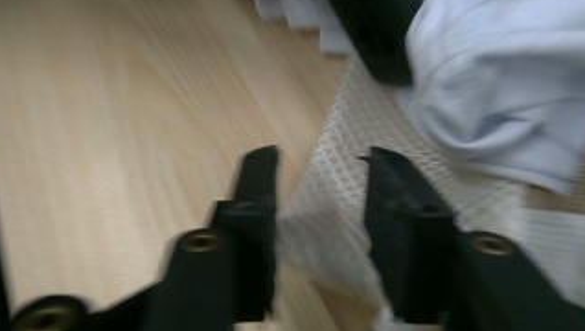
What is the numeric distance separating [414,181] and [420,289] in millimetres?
21

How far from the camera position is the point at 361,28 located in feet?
0.393

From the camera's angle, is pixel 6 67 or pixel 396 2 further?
pixel 6 67

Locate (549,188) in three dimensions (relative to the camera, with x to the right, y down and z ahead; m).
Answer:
(0.062, 0.006, 0.099)

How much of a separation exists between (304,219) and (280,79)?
0.063 m

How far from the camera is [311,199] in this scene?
12.4cm

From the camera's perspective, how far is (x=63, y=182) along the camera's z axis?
149 millimetres

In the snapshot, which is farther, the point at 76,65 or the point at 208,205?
the point at 76,65

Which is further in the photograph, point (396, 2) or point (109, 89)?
point (109, 89)

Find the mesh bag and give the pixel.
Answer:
[326,223]

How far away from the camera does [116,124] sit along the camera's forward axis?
15.7 centimetres

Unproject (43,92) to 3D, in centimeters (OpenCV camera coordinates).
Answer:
(-10.6, -3.1, 16.6)

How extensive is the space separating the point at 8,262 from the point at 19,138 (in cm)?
5.0

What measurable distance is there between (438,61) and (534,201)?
42 mm

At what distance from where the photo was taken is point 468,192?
103mm

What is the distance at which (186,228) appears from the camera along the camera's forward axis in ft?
0.453

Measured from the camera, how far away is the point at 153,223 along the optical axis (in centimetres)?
14.0

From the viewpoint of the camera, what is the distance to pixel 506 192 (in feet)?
0.331
